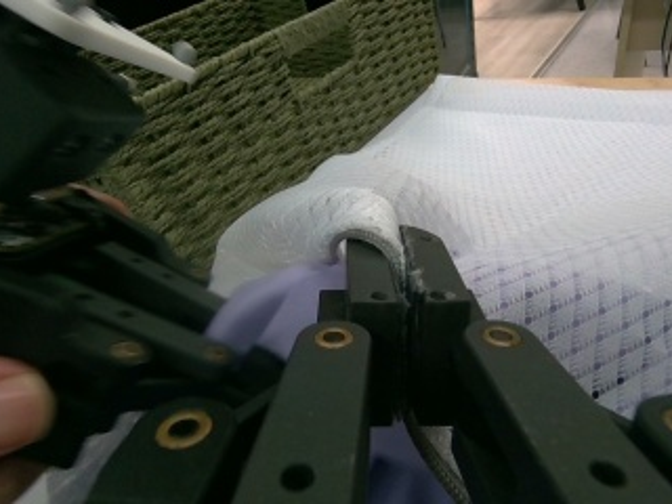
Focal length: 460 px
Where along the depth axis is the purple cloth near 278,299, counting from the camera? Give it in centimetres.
Close to 11.4 cm.
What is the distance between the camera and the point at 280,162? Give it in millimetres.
Looks like 334 mm.
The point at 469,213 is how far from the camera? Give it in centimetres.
That's 29.6 cm.
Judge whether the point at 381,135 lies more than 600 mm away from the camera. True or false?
false
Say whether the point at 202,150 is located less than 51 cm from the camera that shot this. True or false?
true
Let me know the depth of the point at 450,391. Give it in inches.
Depth: 3.2 in.
